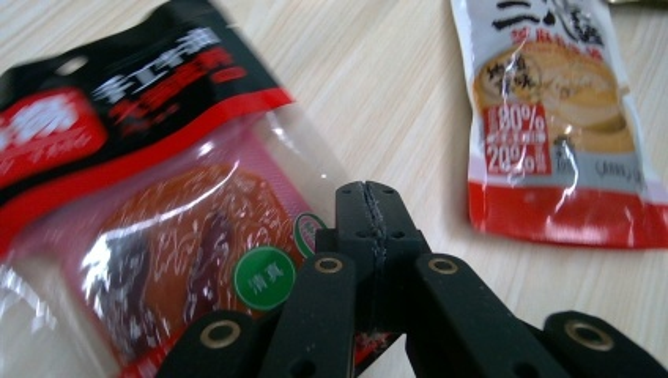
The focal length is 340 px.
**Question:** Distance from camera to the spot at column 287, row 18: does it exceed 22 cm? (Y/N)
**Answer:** N

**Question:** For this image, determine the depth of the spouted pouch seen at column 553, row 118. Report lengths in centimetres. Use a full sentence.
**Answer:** Seen from the camera, the spouted pouch seen at column 553, row 118 lies at a depth of 13 cm.

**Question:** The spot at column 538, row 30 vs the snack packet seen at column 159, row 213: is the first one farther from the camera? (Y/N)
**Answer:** Y

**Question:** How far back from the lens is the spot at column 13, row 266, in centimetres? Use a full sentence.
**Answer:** The range from the camera to the spot at column 13, row 266 is 11 cm.

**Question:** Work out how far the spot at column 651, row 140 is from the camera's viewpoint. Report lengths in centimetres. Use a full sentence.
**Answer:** In camera coordinates, the spot at column 651, row 140 has a depth of 16 cm.

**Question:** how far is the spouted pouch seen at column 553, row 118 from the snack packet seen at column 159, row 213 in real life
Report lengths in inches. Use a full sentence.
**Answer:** The spouted pouch seen at column 553, row 118 lies at a distance from the snack packet seen at column 159, row 213 of about 6 in.

